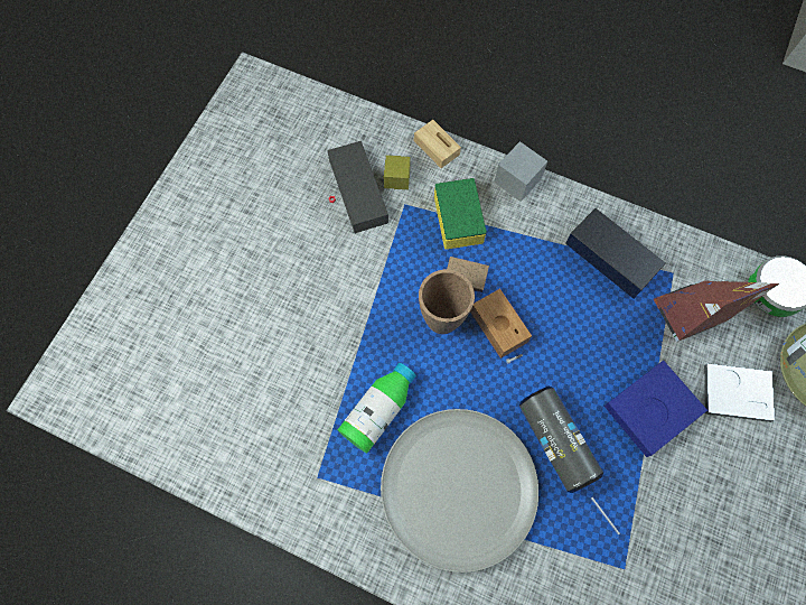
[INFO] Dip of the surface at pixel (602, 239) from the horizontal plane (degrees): 0°
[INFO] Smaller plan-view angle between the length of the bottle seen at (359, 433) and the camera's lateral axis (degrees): 53°
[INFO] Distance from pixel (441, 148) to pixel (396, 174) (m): 0.09 m
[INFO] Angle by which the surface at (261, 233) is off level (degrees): 0°
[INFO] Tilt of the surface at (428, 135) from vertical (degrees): 90°
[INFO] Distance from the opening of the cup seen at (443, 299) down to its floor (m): 0.09 m
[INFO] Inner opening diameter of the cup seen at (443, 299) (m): 0.06 m
